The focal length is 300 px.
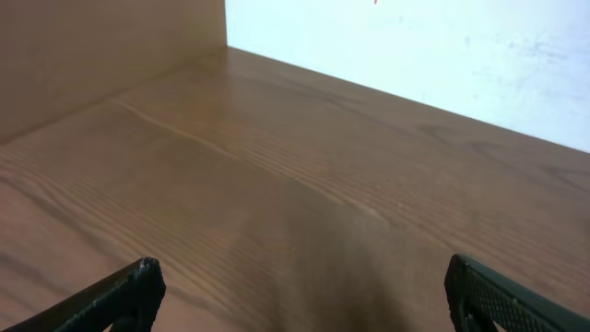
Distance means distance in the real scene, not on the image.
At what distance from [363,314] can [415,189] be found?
0.656ft

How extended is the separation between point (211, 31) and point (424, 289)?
673 millimetres

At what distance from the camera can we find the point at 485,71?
1.745 ft

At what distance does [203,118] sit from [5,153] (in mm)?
263

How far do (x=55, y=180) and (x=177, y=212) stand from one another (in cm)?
16.8

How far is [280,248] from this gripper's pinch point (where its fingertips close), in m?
0.236

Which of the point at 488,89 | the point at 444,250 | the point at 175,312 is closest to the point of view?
the point at 175,312

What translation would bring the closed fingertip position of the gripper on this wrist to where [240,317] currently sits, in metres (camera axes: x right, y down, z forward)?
(-0.049, 0.101, 0.171)

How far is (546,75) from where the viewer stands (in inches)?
19.47

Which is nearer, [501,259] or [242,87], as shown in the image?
[501,259]

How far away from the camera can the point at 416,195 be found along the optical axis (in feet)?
1.325

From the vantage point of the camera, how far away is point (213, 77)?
24.26 inches

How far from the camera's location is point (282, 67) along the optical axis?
681 millimetres

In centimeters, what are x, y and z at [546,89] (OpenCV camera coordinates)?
(42.6, -13.1, 50.5)

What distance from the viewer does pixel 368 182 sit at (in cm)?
41.6

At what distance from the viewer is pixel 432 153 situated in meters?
0.481

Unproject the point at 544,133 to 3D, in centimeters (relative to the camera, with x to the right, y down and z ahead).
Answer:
(45.2, -6.1, 54.0)

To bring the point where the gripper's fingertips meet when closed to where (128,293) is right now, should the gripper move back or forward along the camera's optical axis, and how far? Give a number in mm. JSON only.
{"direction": "back", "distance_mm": 17}

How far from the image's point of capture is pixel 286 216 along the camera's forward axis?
1.176ft

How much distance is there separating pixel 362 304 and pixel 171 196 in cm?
25.0

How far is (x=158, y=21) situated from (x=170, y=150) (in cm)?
29.7

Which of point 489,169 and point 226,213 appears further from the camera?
point 489,169

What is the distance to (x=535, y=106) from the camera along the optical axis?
52.5 cm

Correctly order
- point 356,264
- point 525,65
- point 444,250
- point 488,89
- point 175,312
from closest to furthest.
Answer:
point 175,312, point 356,264, point 444,250, point 525,65, point 488,89

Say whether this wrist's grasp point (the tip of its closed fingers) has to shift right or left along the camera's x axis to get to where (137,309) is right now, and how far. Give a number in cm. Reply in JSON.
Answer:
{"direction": "left", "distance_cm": 4.3}

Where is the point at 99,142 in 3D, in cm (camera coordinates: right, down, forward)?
(-28.6, -3.5, 43.0)
